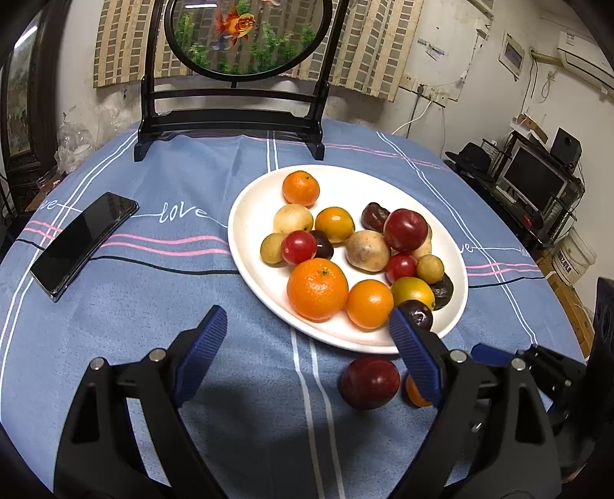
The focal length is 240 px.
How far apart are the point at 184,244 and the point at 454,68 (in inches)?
57.94

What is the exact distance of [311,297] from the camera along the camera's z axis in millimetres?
154

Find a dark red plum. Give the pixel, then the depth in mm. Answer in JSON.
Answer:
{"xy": [369, 382], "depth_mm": 120}

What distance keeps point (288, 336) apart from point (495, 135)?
5.839 feet

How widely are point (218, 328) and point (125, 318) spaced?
0.357 ft

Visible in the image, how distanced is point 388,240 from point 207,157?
0.292 metres

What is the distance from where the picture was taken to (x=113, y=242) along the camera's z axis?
18.2cm

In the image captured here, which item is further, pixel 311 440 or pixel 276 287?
pixel 276 287

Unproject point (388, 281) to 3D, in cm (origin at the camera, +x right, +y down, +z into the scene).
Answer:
(8.0, 3.7, 21.9)

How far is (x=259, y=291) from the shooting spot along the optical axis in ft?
0.502

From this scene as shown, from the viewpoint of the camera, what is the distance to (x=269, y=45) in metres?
0.308

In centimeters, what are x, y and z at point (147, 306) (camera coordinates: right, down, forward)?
(-12.6, 5.0, 15.1)

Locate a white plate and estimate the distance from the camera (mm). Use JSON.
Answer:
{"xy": [250, 230], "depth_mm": 221}

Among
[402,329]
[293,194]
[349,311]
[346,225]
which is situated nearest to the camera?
[402,329]

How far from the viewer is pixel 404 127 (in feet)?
3.508

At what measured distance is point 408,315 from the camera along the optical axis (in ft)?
0.323

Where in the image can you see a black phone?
[82,241]

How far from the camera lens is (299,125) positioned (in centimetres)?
43.0

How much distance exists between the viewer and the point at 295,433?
4.45 inches

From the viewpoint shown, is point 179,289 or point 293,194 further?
point 293,194
